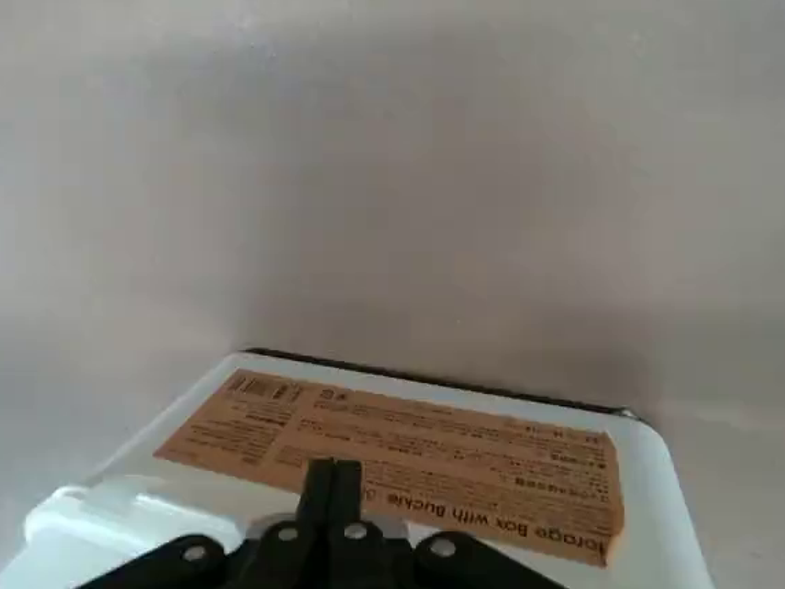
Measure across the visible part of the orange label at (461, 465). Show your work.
True size ≈ 15.4 cm
Edges: (204, 403), (622, 505)
Size in pixels = √((622 − 204)² + (505 − 403)²) = 430 px
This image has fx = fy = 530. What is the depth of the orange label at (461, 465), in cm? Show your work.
Distance from the camera = focal length × true size / size in pixels = 530 × 15.4 / 430 = 19.0 cm
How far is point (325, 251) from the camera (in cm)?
22.5
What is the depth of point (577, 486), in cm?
17.3
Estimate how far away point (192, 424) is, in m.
0.198
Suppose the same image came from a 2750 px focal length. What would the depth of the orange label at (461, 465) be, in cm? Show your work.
Distance from the camera = focal length × true size / size in pixels = 2750 × 15.4 / 430 = 98.5 cm
